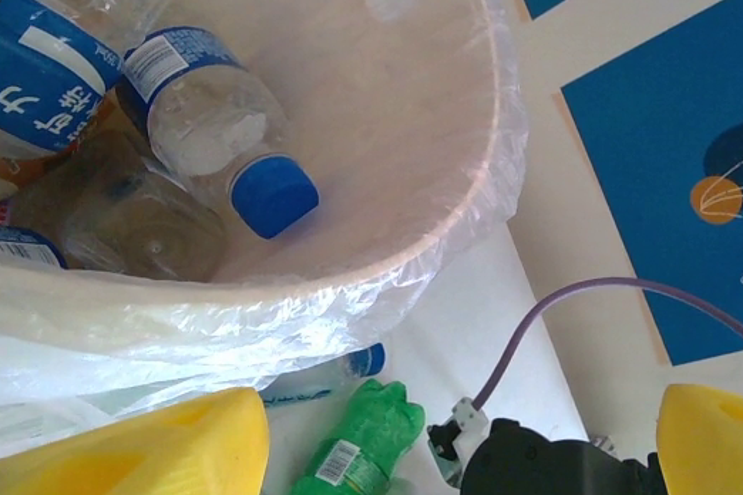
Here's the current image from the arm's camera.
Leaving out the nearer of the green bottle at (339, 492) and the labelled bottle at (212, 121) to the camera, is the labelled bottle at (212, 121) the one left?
No.
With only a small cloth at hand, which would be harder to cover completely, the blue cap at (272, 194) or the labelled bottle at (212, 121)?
The labelled bottle.
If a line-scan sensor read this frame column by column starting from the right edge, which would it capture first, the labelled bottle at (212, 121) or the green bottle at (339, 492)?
The green bottle.
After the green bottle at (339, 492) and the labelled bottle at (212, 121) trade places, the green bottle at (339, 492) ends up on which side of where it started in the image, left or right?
Left.
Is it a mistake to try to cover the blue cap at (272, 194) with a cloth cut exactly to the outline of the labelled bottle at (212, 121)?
No.
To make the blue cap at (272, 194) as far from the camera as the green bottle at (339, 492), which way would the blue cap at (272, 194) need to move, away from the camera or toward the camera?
Away from the camera.
